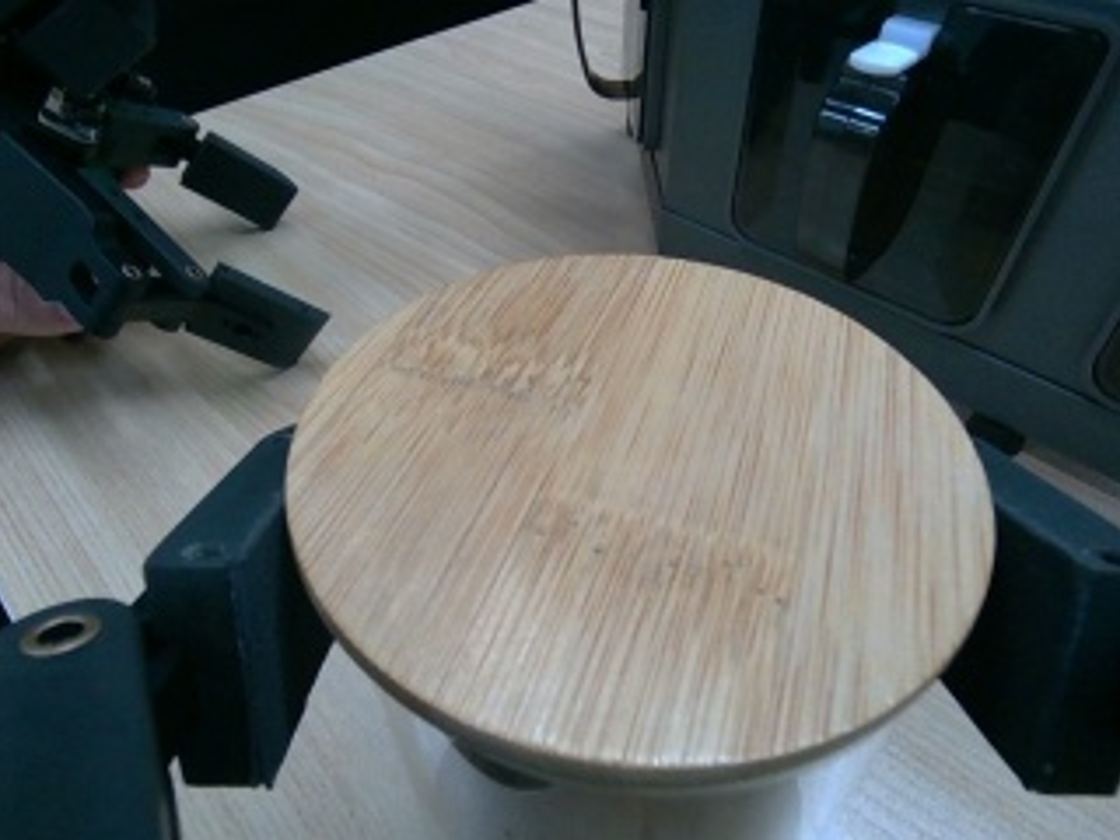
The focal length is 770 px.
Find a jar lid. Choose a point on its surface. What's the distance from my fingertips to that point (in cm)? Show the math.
Where the fingertips would meet: pixel (605, 465), depth ≈ 11.2 cm
Jar lid: pixel (642, 509), depth ≈ 6.9 cm
Forward = object depth − fingertip depth = 6.9 − 11.2 = -4.3 cm
Right of the fingertips ≈ 0.0 cm
Down from the fingertips ≈ 0.1 cm
Straight-line distance = √(forward² + right² + down²) = √((-4.3)² + 0.0² + 0.1²) = 4.3 cm
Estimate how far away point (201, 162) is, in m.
0.265
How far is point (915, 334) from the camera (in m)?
0.178
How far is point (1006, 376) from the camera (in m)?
0.167
